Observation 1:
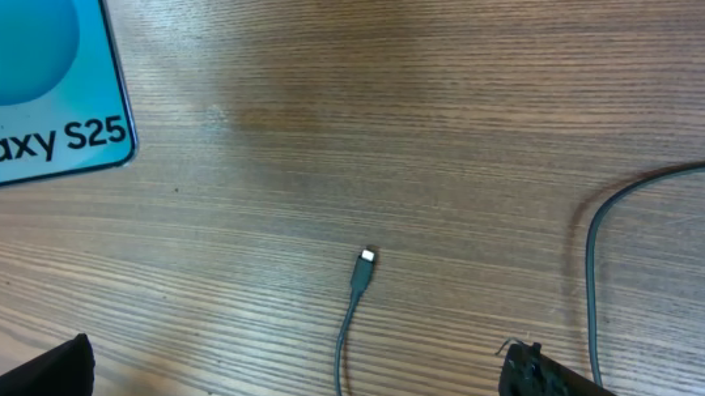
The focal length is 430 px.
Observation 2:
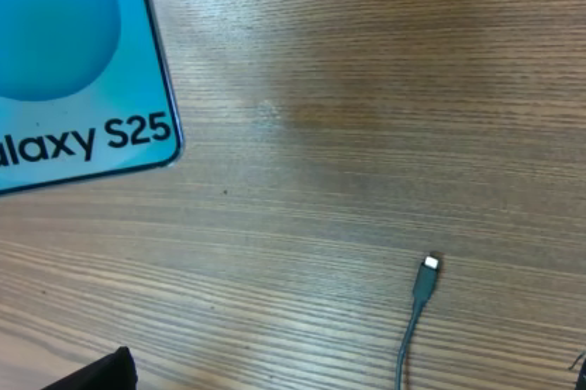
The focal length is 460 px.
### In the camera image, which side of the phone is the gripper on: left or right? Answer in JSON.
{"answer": "right"}

